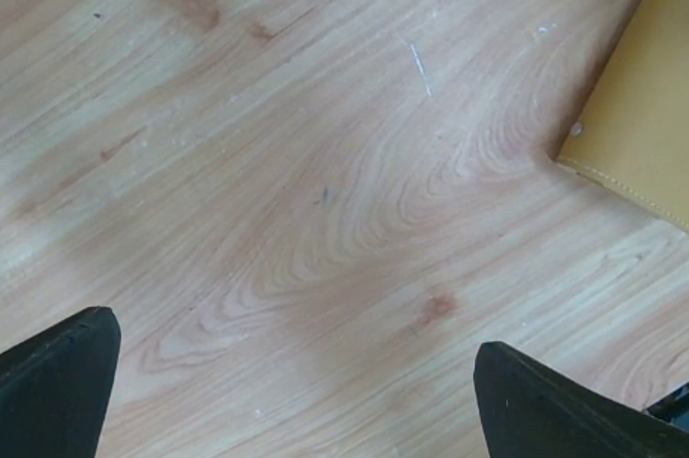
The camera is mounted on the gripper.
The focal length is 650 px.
lateral correction for the card holder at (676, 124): 154 millimeters to the right.
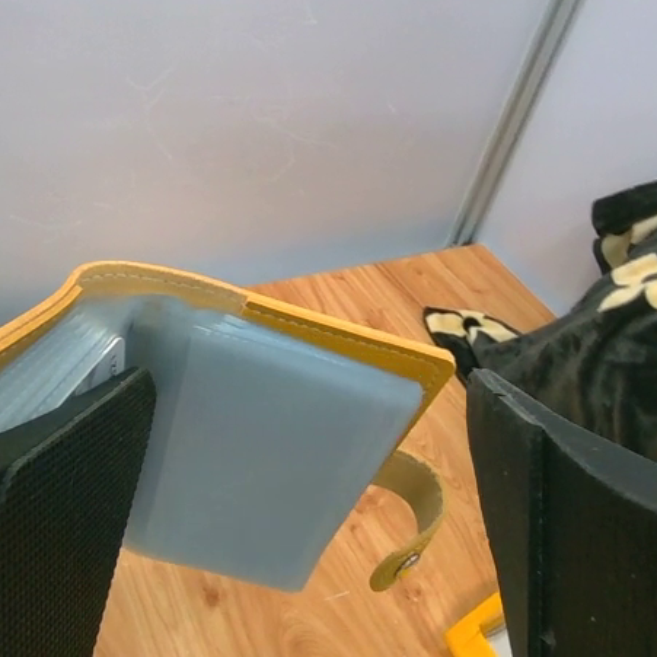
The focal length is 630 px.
lateral correction for the card holder at (297, 394): 2 millimeters to the left.
